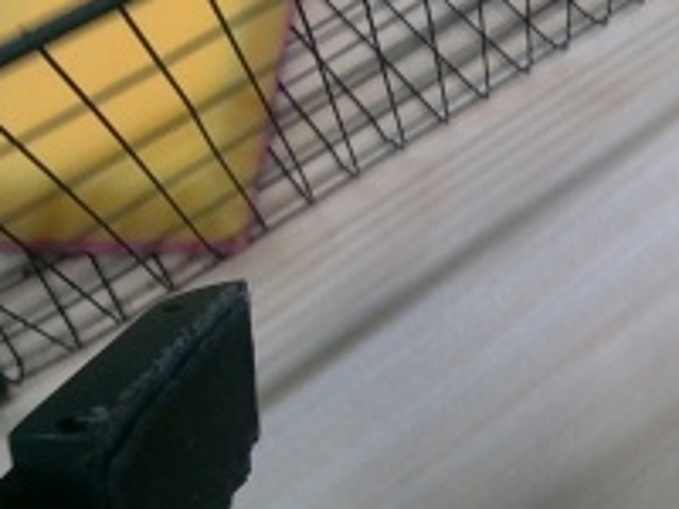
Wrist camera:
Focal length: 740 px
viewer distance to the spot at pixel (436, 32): 0.206 m
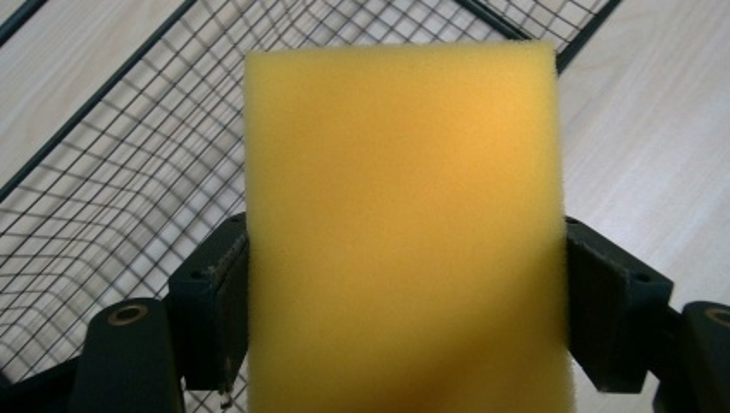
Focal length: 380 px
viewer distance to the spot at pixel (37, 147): 0.240 m
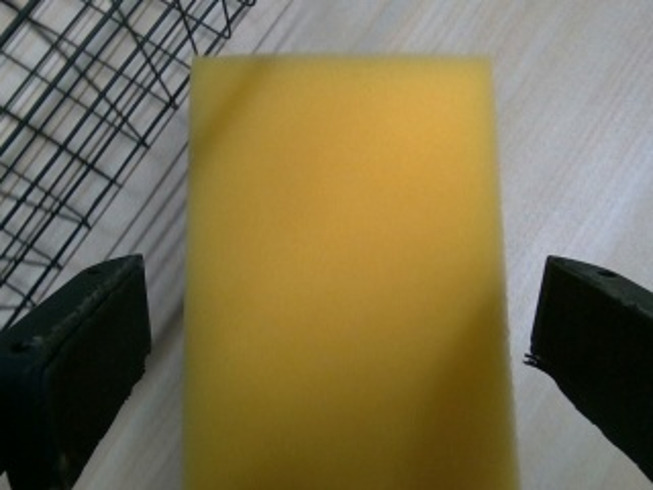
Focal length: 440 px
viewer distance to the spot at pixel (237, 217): 0.093 m
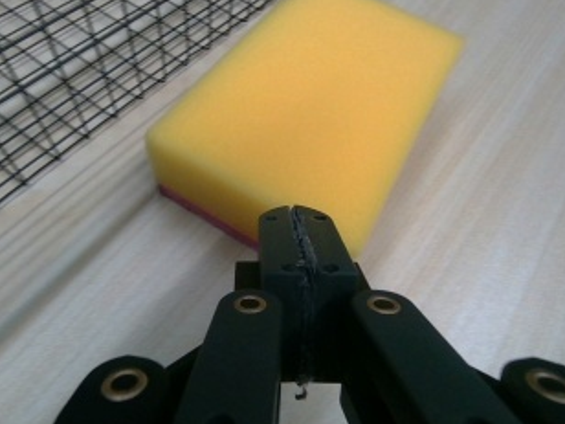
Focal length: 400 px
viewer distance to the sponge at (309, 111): 0.129 m
